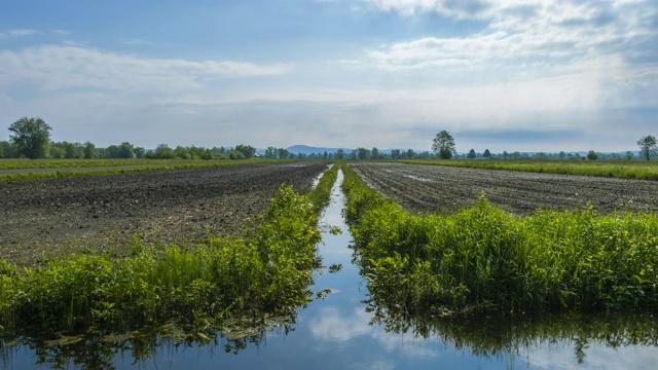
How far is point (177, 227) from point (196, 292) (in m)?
7.86

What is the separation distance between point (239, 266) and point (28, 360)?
3.05 m

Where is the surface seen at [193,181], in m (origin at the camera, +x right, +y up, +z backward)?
(-11.70, 0.31, -39.66)

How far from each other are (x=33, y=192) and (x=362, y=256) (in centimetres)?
2464

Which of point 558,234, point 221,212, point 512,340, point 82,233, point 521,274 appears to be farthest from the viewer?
point 221,212

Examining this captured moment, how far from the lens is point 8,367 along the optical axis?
5.54 metres

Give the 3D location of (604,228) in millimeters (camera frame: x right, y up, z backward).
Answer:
(5450, -866, -9078)

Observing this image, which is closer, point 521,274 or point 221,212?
point 521,274

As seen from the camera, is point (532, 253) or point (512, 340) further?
point (532, 253)

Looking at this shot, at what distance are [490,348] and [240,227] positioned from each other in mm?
9481

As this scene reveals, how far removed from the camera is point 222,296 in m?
7.01

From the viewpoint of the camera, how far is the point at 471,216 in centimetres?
960

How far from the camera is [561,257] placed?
821cm

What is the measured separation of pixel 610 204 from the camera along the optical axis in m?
19.6

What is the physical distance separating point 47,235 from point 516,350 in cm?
1249

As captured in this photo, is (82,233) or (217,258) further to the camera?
(82,233)

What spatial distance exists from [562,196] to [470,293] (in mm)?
19083

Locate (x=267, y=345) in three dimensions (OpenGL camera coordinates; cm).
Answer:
(-82, -215, -612)

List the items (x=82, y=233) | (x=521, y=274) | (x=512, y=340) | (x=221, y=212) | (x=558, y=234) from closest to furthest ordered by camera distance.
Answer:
(x=512, y=340)
(x=521, y=274)
(x=558, y=234)
(x=82, y=233)
(x=221, y=212)

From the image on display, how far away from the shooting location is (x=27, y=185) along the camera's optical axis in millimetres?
33312

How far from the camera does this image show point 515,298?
24.6 feet

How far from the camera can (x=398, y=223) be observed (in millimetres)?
10797

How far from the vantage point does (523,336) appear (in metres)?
6.37
